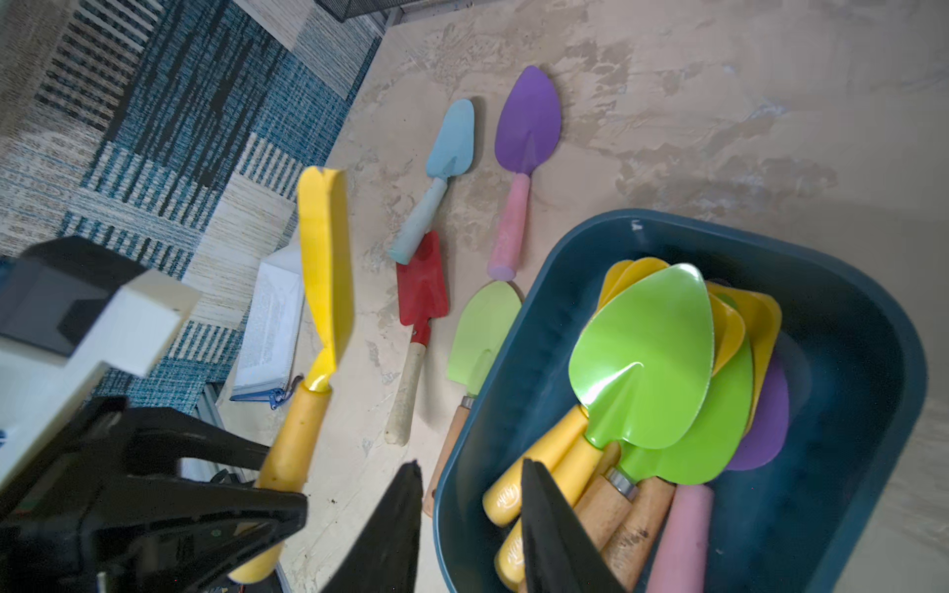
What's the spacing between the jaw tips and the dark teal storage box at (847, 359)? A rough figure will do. 20 cm
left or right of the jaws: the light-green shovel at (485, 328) right
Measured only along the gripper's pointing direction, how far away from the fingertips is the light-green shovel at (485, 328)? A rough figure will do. 20 cm
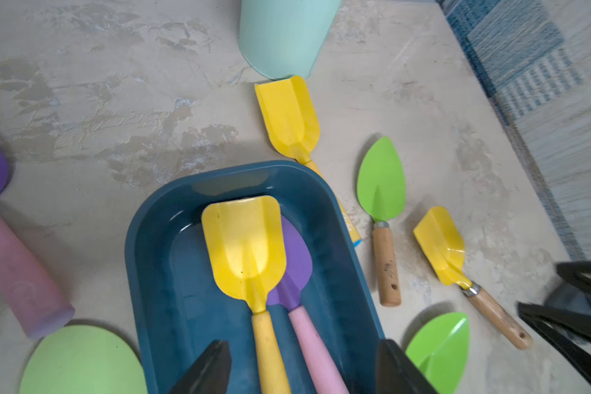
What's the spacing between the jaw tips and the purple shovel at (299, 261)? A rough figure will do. 15 cm
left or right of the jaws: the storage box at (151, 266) left
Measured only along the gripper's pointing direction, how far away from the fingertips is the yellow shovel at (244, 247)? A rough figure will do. 13 cm
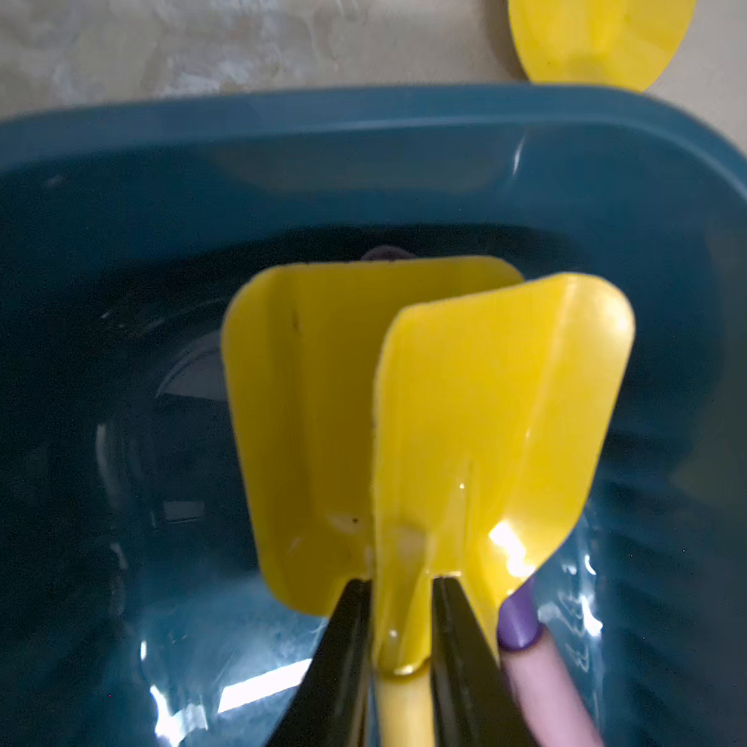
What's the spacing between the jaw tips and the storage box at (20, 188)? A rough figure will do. 10 cm
